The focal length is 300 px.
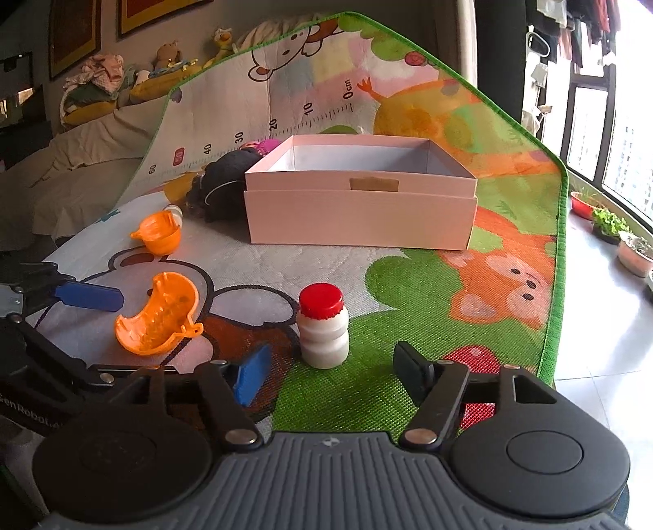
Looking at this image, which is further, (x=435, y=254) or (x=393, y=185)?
(x=435, y=254)

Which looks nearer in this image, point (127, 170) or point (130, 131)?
point (127, 170)

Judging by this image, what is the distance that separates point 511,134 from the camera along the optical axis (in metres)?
0.404

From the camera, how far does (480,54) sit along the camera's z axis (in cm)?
78.4

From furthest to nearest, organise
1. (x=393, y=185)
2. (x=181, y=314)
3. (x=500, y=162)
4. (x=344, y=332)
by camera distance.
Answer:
(x=500, y=162), (x=393, y=185), (x=181, y=314), (x=344, y=332)

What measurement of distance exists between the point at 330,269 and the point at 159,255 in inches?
6.46

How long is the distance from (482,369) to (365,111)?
524mm

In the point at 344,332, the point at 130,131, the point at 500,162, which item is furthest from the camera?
the point at 130,131

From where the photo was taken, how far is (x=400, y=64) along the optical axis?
1.571ft

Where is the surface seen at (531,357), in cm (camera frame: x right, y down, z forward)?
(12.4, 5.1, 15.4)

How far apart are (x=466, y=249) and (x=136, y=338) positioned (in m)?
0.266

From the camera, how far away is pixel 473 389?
8.0cm

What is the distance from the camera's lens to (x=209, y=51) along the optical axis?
112.2 cm

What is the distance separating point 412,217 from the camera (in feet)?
0.793

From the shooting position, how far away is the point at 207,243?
27.9 cm

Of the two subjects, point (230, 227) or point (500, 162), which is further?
point (500, 162)

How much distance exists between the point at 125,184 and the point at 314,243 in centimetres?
95.5

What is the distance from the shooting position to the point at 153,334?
165 millimetres

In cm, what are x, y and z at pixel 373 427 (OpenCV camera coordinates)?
(2.0, 7.2, 12.9)

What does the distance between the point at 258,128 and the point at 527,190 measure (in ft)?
1.943

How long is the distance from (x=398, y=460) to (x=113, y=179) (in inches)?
51.53

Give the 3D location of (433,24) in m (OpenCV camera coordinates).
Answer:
(0.361, -0.886, 0.754)

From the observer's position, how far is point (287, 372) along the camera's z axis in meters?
0.157
